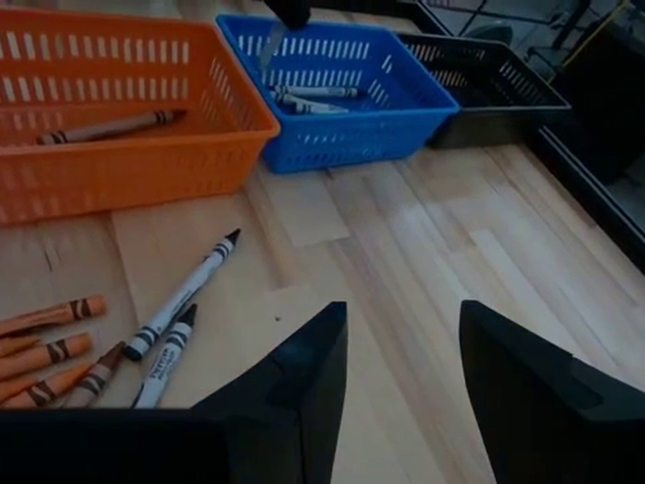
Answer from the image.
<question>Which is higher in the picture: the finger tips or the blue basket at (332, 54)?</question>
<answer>the blue basket at (332, 54)</answer>
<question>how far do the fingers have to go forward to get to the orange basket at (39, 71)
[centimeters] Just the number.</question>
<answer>17.2</answer>
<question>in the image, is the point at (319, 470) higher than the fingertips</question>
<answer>no</answer>
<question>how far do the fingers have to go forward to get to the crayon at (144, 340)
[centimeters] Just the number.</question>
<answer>7.2</answer>
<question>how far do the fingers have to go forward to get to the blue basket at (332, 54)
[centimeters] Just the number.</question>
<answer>30.0</answer>
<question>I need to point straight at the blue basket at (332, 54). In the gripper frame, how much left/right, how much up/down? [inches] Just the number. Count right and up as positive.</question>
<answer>[-1.4, 3.0]</answer>
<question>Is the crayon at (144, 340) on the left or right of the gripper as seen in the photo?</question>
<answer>left</answer>
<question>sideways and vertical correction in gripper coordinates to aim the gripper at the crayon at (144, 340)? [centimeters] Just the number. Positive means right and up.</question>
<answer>[-10.9, -5.5]</answer>
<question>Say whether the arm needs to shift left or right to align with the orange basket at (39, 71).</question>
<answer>left</answer>
